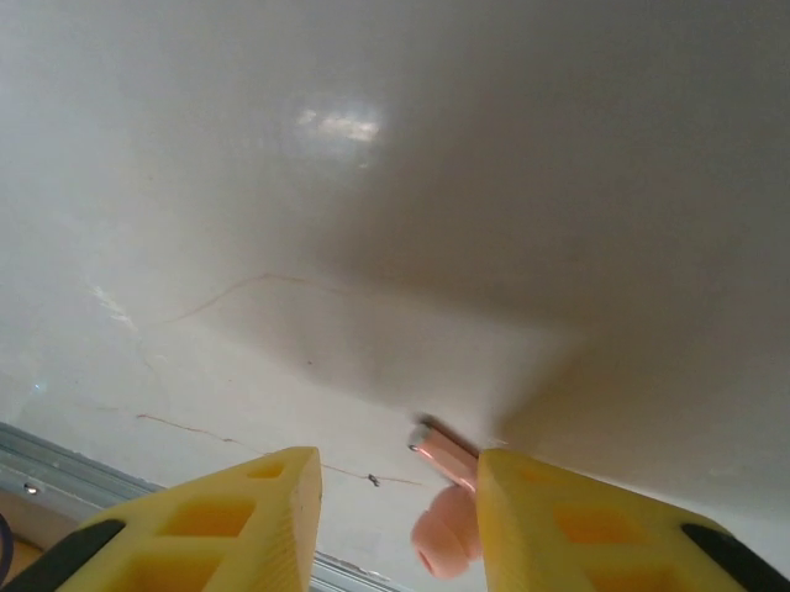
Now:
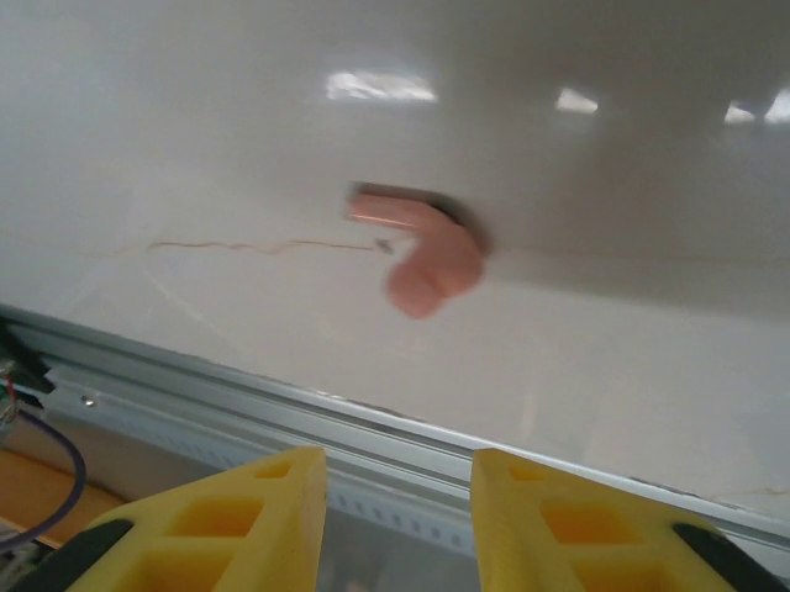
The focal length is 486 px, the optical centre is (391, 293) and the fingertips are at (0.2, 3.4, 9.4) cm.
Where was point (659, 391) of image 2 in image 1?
out of view
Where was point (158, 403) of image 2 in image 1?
[110, 504]
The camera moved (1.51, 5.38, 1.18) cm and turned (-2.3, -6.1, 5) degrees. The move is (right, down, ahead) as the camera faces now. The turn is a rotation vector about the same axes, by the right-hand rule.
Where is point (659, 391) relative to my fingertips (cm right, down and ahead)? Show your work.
Match in image 1: out of view, so can't triangulate
Depth by eye ≈ 11.8 cm
Right of the camera = (x - centre x) * depth / focal length = (659 - 391) * 11.8 / 486 = 6.5 cm
Down from the camera = (y - centre y) * depth / focal length = (391 - 293) * 11.8 / 486 = 2.4 cm
From the fingertips = (right, down, depth) - fingertips = (6.5, 2.4, 11.8) - (0.2, 3.4, 9.4) = (6.3, -1.0, 2.4) cm
Between the fingers? no
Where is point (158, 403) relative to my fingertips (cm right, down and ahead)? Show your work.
Match in image 1: (110, 504)
Lens distortion: small
Without the rotation = (110, 504) rotated by (2.3, 6.1, -5) degrees = (196, 491)
Parallax in y = 491 - 403 = 88 px
Pixels from centre = 491 - 293 = 198 px
Depth = (focal length * move down - pixels from centre * move ahead) / parallax = (486 * 5.38 - 198 * 1.18) / 88 = (2614.68 - 233.64) / 88 = 2381.04 / 88 = 27.1 cm
Right of the camera ≈ -13.1 cm
Down from the camera ≈ 6.2 cm
From the fingertips = (right, down, depth) - fingertips = (-13.1, 6.2, 27.1) - (0.2, 3.4, 9.4) = (-13.3, 2.8, 17.7) cm
Between the fingers? no
